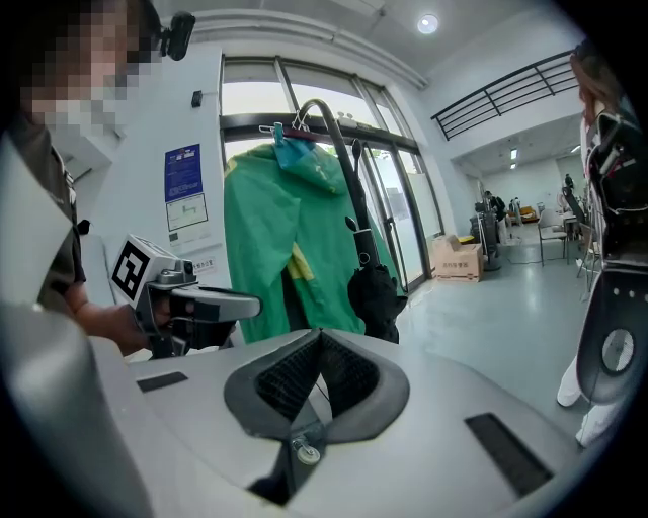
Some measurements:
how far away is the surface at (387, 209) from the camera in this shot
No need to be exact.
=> Roughly 228 cm from the viewpoint.
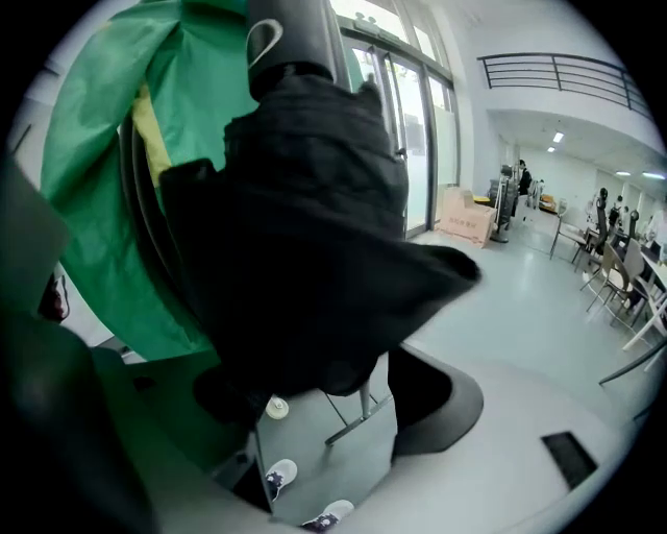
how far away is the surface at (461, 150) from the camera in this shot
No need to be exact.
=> Roughly 215 cm from the viewpoint.
